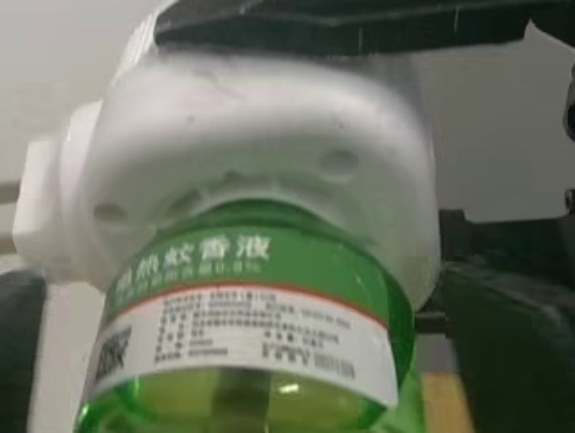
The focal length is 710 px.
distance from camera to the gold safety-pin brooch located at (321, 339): Can't see any gold safety-pin brooch.
